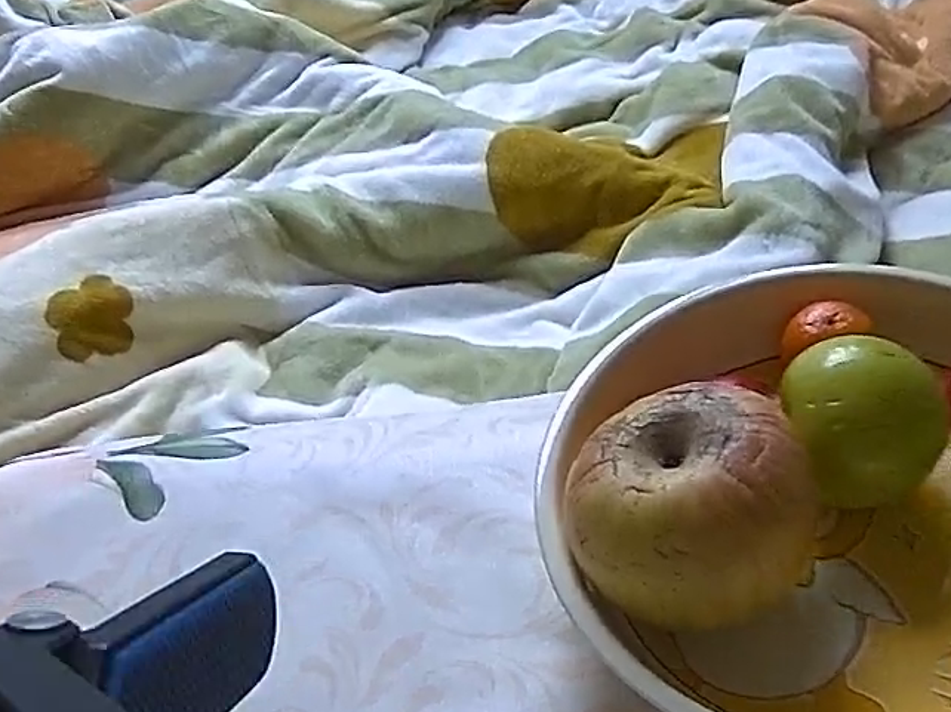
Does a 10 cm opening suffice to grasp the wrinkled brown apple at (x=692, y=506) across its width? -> yes
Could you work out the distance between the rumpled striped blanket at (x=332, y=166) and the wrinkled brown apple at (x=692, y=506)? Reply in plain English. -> Approximately 58.5 cm.
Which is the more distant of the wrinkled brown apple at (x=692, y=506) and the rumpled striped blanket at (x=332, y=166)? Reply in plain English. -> Farther: the rumpled striped blanket
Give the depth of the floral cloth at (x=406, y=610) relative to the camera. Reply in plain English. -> 33.0 cm from the camera.
